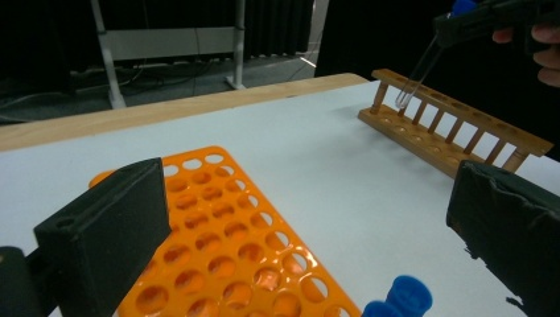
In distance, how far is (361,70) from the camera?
1.34 metres

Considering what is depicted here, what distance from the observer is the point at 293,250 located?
8.32 inches

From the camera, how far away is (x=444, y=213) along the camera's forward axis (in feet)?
1.09

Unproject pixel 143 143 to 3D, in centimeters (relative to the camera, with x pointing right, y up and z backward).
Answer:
(-17.5, 2.0, -36.6)

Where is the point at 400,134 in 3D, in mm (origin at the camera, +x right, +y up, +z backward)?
(187, 39, -444)

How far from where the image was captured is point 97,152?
0.34 metres

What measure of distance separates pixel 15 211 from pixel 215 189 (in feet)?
0.62

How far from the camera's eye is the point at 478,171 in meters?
0.08

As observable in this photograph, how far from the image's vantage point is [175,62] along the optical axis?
2.14m

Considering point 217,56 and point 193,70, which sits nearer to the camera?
point 193,70

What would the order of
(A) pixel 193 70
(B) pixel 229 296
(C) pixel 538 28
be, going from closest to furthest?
(B) pixel 229 296 < (C) pixel 538 28 < (A) pixel 193 70

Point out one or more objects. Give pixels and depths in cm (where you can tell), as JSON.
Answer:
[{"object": "orange rack", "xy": [226, 243], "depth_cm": 20.7}, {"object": "clear test tube", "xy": [412, 74]}]

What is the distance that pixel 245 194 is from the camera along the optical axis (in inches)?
9.83

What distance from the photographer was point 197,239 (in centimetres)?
20.7

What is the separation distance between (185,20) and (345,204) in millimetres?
1982

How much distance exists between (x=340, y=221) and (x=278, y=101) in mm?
277

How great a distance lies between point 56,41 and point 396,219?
158.6cm

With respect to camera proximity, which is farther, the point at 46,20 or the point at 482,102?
the point at 46,20
